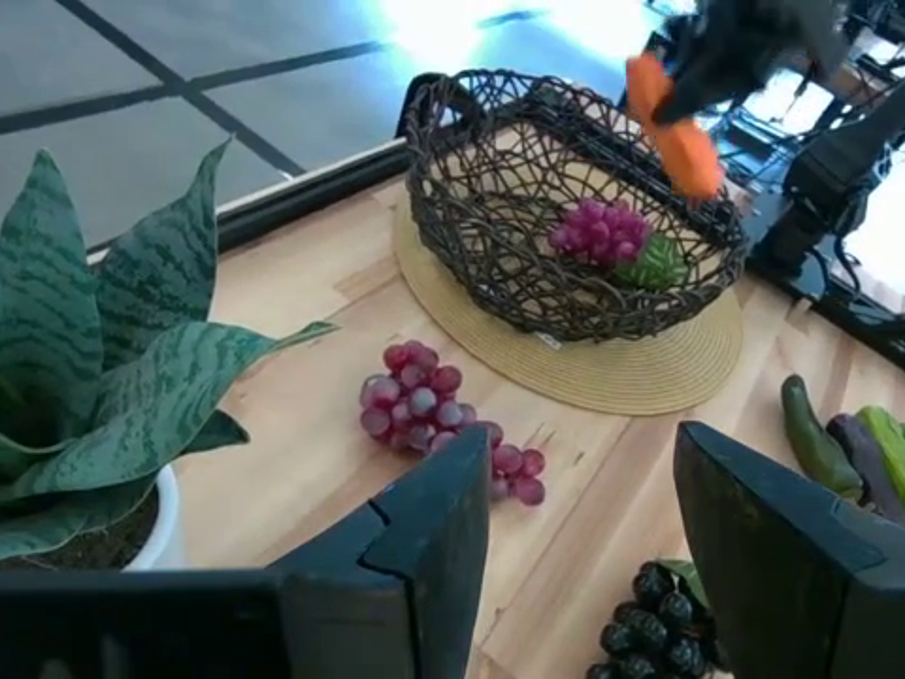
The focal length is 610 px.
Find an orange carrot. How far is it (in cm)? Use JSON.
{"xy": [685, 148], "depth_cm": 44.2}
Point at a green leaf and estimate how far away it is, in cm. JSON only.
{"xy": [163, 257], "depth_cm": 21.7}
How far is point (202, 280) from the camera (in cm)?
21.8
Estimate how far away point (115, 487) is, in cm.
20.4
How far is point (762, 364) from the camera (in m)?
0.61
